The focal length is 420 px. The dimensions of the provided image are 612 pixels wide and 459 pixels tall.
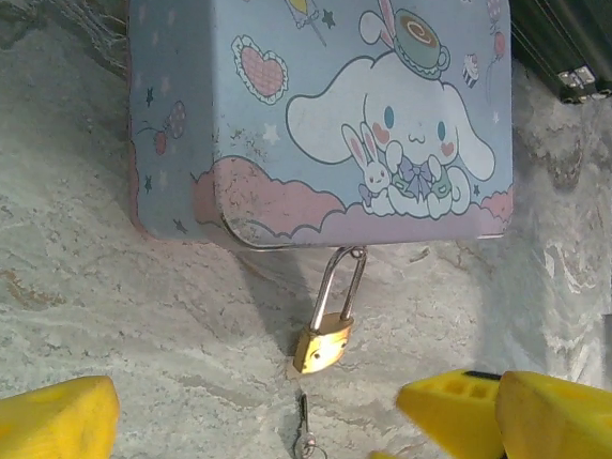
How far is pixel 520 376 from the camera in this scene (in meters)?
0.085

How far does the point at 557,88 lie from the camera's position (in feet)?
1.405

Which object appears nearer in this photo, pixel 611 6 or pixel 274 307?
pixel 274 307

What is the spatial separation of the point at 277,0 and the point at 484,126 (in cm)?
12.2

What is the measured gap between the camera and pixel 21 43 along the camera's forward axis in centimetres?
14.3

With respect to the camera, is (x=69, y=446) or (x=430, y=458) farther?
(x=430, y=458)

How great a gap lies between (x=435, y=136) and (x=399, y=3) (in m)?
0.052

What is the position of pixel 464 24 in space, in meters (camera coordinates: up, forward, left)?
(0.091, 0.189, -0.071)

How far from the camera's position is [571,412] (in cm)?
7.0

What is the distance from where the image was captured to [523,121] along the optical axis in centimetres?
41.0

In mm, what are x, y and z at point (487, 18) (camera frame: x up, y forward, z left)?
(101, 203, -87)

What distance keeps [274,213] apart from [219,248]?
0.079 metres

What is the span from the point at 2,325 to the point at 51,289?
18mm

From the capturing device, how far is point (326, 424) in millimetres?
231

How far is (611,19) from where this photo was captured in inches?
14.72

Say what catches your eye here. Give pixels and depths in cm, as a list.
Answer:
- desk (79, 292): 15.2 cm
- padlock (322, 346): 20.5 cm
- key (304, 431): 22.0 cm

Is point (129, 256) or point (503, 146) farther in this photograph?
point (503, 146)

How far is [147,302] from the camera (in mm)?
168
